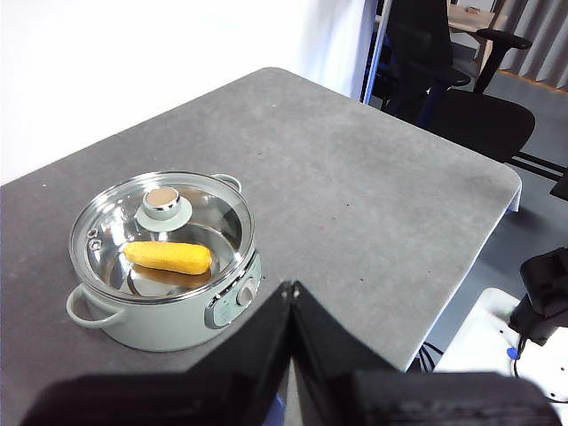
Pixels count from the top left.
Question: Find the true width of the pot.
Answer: About 241 millimetres.

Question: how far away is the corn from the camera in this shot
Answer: About 593 millimetres.

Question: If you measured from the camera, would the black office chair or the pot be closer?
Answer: The pot.

